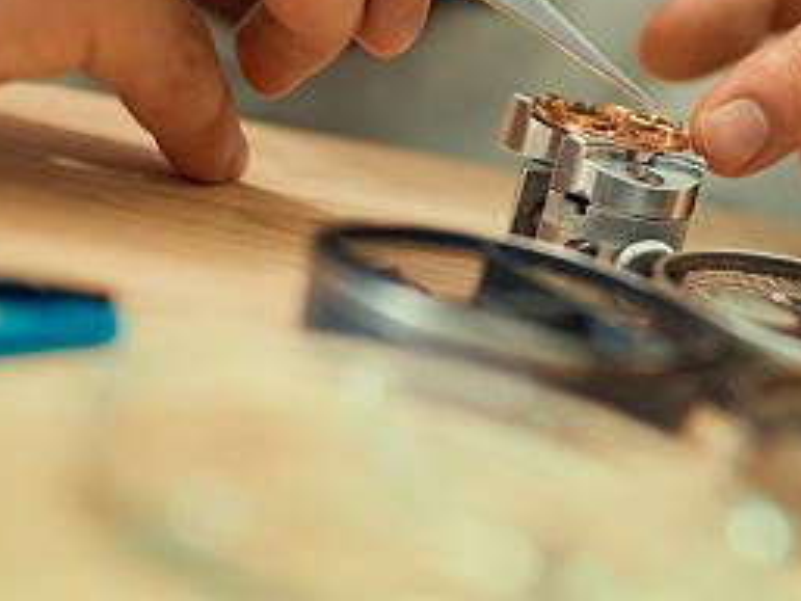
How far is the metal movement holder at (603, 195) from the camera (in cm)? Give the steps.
Edge pixels: (499, 137), (699, 200)
True size ≈ 3.0 cm
Size in the image = sqrt((699 - 499)^2 + (200 - 137)^2) = 210 px
Focal length ≈ 2620 px
Depth = focal length * true size / size in the image = 2620 * 3.0 / 210 = 37.4 cm
